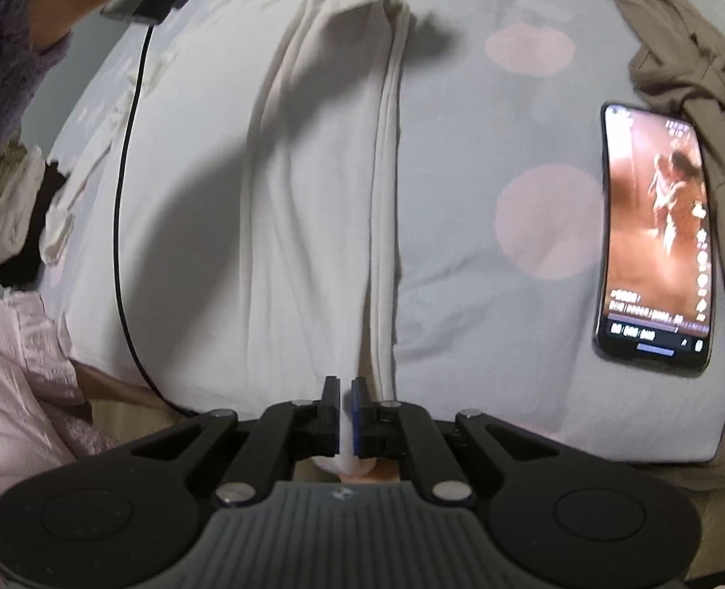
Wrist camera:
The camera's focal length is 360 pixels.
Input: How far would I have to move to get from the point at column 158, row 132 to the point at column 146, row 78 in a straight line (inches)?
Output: 10.6 in.
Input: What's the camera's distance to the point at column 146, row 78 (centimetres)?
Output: 53.5 cm.
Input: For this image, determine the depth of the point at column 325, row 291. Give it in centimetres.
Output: 24.3 cm.
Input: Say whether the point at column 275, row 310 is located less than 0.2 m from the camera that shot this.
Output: Nope.
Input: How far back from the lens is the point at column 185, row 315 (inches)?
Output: 11.4 in.
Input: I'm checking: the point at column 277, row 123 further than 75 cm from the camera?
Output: Nope.
